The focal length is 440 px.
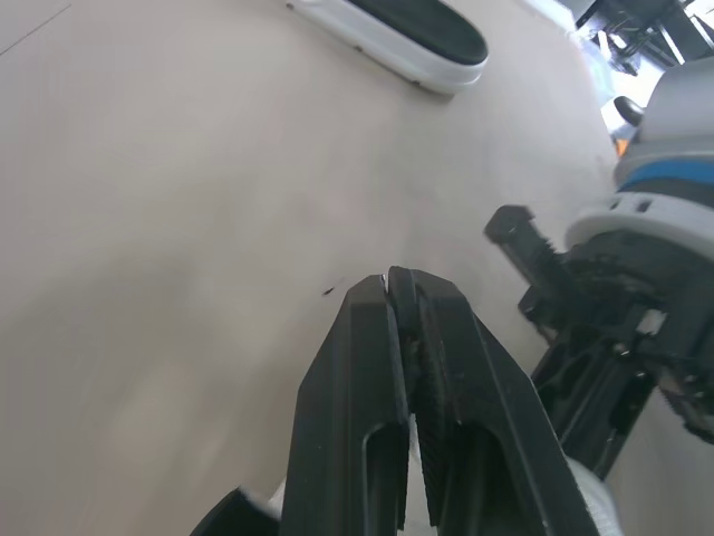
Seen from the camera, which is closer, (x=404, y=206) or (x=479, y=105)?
(x=404, y=206)

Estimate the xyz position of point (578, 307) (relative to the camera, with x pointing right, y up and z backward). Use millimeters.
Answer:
(72, -14, -146)

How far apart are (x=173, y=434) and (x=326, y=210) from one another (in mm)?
115

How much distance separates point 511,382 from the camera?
0.211 ft

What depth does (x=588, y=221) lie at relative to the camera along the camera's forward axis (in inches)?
6.06

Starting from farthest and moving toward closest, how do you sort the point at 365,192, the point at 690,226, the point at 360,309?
the point at 365,192, the point at 690,226, the point at 360,309

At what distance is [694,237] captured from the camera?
0.412 feet

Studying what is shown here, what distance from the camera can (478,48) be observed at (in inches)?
11.51

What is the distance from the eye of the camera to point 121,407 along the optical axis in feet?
0.431

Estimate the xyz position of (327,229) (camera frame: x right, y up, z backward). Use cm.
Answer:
(-1.5, 1.6, -20.0)

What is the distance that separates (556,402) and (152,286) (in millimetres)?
139

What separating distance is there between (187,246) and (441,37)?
0.212 m

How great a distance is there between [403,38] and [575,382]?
220 mm

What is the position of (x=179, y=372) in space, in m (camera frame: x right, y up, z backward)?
(-0.060, -0.035, -0.142)

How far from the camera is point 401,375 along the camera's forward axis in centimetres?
6.4

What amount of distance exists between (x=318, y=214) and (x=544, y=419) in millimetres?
155

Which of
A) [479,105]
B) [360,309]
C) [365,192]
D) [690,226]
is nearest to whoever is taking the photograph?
[360,309]

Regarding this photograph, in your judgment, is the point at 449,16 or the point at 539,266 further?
the point at 449,16

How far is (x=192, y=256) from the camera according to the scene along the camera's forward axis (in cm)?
16.4

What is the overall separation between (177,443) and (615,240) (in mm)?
153

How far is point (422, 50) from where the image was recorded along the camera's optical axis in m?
0.268

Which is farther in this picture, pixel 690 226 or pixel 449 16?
pixel 449 16

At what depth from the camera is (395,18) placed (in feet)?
0.870
